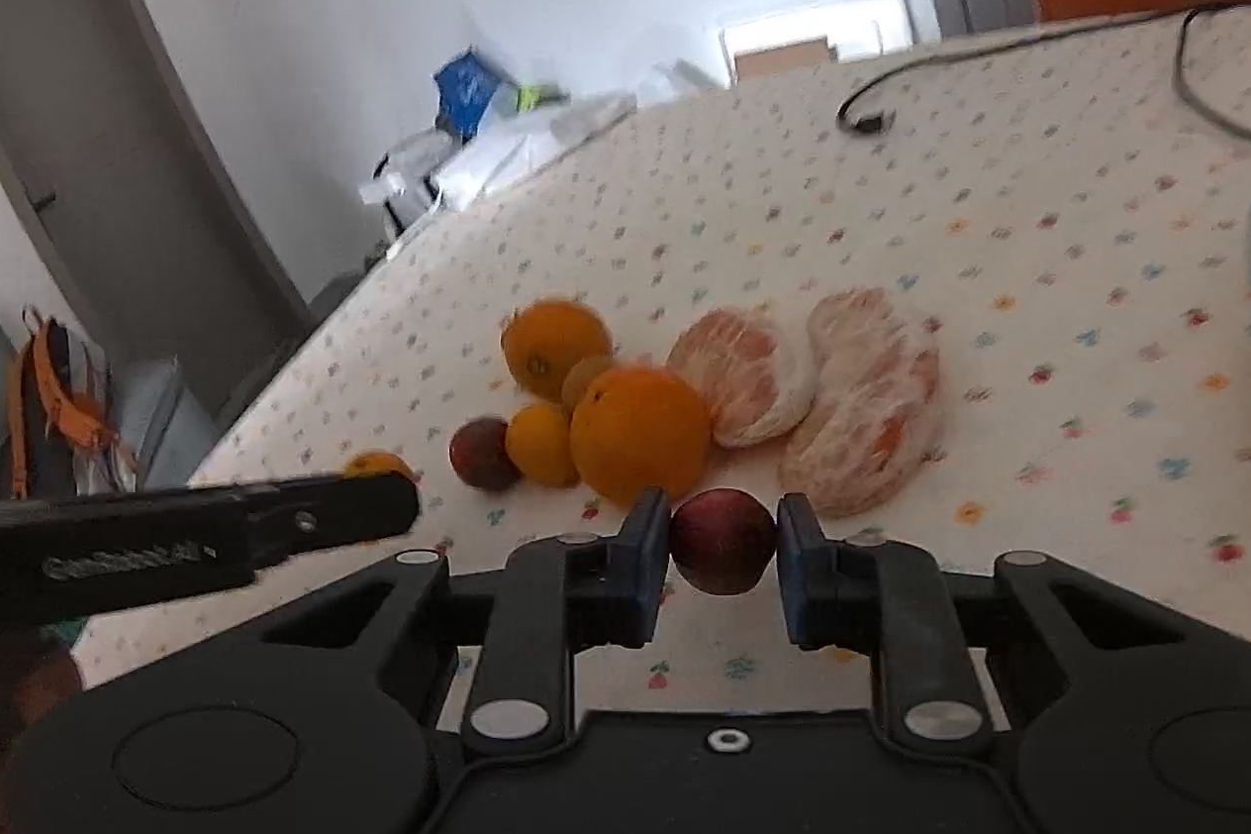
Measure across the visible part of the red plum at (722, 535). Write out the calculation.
Actual size ≈ 2.0 cm
Edges: (722, 488), (722, 596)
Size in the image = 596 − 488 = 108 px
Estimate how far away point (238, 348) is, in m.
2.299
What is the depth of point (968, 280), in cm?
25.5
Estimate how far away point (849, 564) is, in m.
0.097
